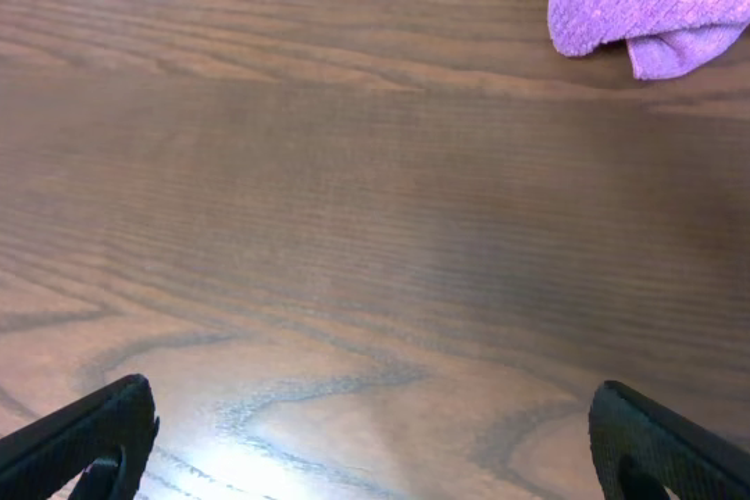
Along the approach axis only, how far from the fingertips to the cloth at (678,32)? 21.9 cm
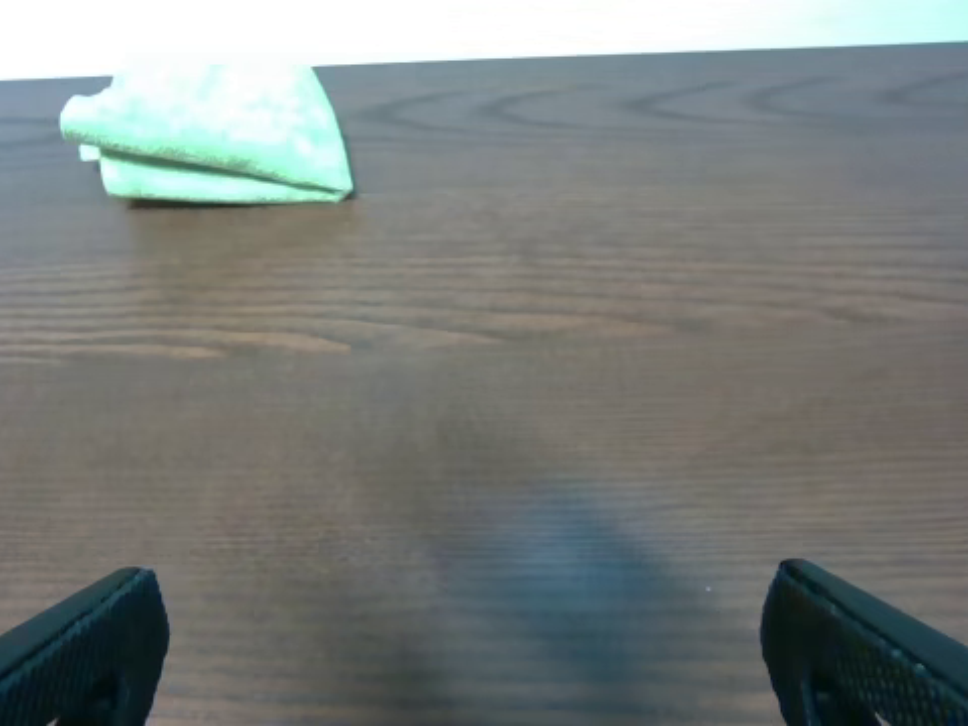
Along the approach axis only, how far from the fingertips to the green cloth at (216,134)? 32.7 cm
